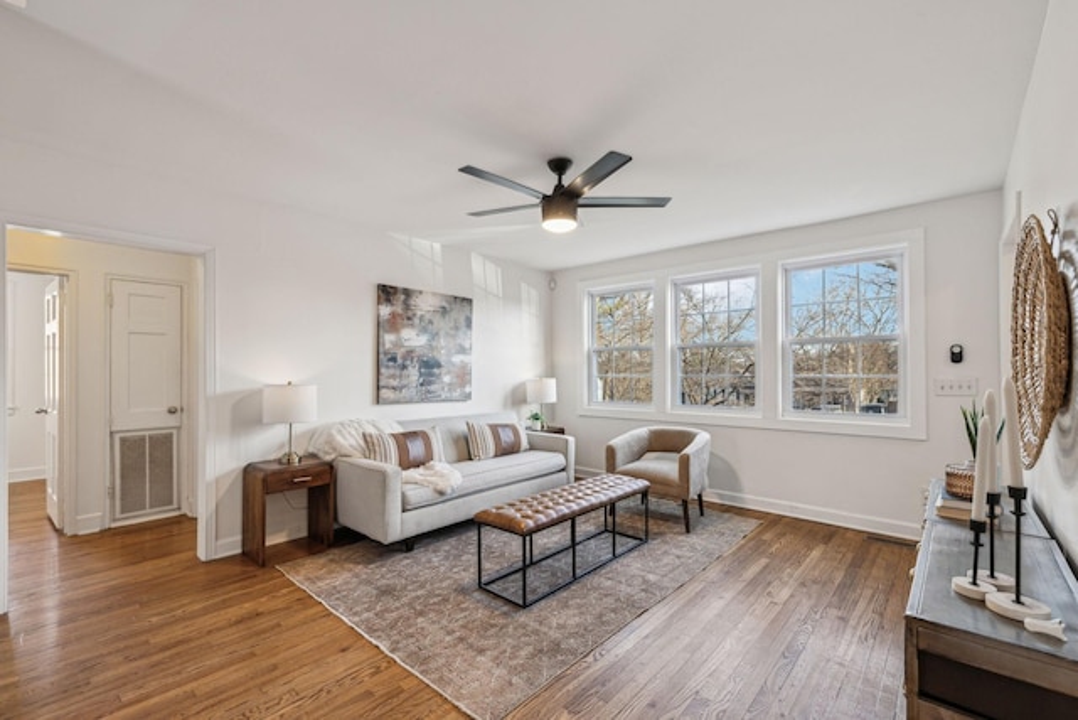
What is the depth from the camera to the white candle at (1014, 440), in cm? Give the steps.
Edges: (1009, 377), (1015, 488)
Actual size parallel to the image plane ≈ 29.1 cm
Apparent size = sqrt((1015 - 1009)^2 + (488 - 377)^2) = 111 px
Focal length ≈ 500 px
Depth = focal length * actual size / apparent size = 500 * 29.1 / 111 = 131.1 cm
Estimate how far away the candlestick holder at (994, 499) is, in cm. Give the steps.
Edges: (988, 492), (1003, 590)
Actual size parallel to the image plane ≈ 26.7 cm
Apparent size = sqrt((1003 - 988)^2 + (590 - 492)^2) = 99 px
Depth = focal length * actual size / apparent size = 500 * 26.7 / 99 = 134.8 cm
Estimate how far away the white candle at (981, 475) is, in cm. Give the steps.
Edges: (983, 415), (978, 521)
Actual size parallel to the image plane ≈ 28.5 cm
Apparent size = sqrt((983 - 978)^2 + (521 - 415)^2) = 106 px
Depth = focal length * actual size / apparent size = 500 * 28.5 / 106 = 134.4 cm
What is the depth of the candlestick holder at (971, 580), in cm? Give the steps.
Edges: (970, 521), (983, 600)
Actual size parallel to the image plane ≈ 21.3 cm
Apparent size = sqrt((983 - 970)^2 + (600 - 521)^2) = 80 px
Depth = focal length * actual size / apparent size = 500 * 21.3 / 80 = 133.1 cm
